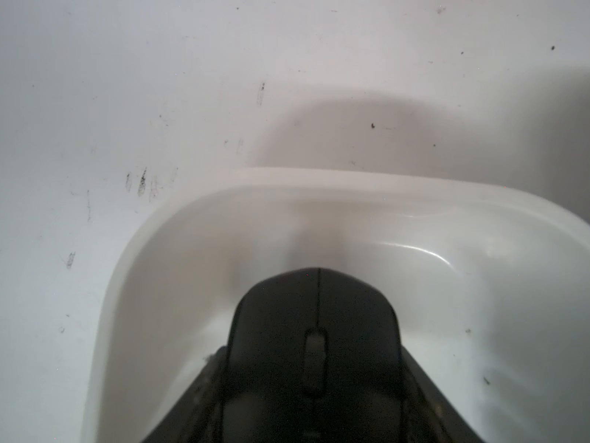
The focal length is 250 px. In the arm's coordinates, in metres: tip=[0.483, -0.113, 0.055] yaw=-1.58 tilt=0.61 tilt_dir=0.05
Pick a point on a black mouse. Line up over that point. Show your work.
Black mouse: at (342, 365)
Spot straight below the gripper: (309, 357)
Error right in the image ≈ 0.011 m
Error up in the image ≈ 0.007 m (measured parallel to the ground, though from here the point appears below the landing spot)
Image right, in the arm's axes = (cos(yaw), sin(yaw)) = (cos(-1.58), sin(-1.58)) = (-0.009, -1.000)
Image up, in the arm's axes = (-sin(yaw), cos(yaw)) = (1.000, -0.009)
Move = error right × image right + error up × image up = 0.011 × (-0.009, -1.000) + 0.007 × (1.000, -0.009) = (0.007, -0.011) m
New position = tip + move = (0.483, -0.113) + (0.007, -0.011) = (0.490, -0.124) m
Length of the move = √(0.007² + (-0.011)²) = 0.013 m
Lined up to begin with (within 0.02 m)? 0.013 < 0.02, so yes
